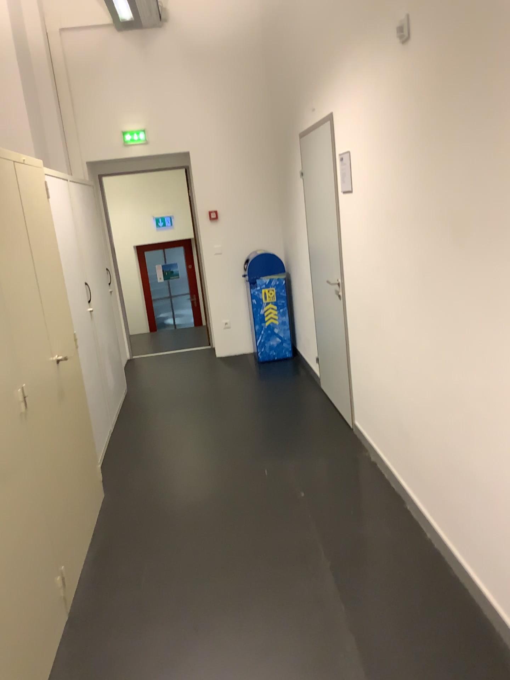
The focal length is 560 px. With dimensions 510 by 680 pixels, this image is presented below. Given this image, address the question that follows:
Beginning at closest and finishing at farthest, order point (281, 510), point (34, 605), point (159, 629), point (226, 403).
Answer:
1. point (34, 605)
2. point (159, 629)
3. point (281, 510)
4. point (226, 403)

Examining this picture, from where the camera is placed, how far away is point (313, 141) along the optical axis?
3.87m

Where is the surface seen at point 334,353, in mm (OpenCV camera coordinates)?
(564, 145, 3932)

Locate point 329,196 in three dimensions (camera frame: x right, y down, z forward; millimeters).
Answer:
(490, -882, 3658)

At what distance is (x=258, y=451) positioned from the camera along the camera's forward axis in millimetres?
3695

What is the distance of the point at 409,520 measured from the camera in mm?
2736

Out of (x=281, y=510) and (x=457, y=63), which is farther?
(x=281, y=510)

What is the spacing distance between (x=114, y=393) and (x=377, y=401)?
2354mm

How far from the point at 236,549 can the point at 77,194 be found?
9.53 ft

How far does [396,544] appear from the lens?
2576 mm

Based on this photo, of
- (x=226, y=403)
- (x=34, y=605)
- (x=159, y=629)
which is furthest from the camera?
(x=226, y=403)

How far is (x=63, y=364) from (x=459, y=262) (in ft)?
6.18

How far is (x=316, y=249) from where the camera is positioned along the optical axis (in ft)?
14.2

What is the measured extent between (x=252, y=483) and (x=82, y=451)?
3.20 feet

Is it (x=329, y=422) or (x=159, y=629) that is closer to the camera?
(x=159, y=629)

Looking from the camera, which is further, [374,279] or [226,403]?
[226,403]

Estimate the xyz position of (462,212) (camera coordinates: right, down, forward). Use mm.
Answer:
(685, -395, 1855)

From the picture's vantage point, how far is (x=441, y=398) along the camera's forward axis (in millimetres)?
2242

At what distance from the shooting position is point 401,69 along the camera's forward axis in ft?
7.21

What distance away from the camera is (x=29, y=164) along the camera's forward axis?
2.45 metres

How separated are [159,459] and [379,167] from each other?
89.4 inches

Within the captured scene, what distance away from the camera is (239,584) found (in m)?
2.41

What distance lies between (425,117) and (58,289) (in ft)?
6.10
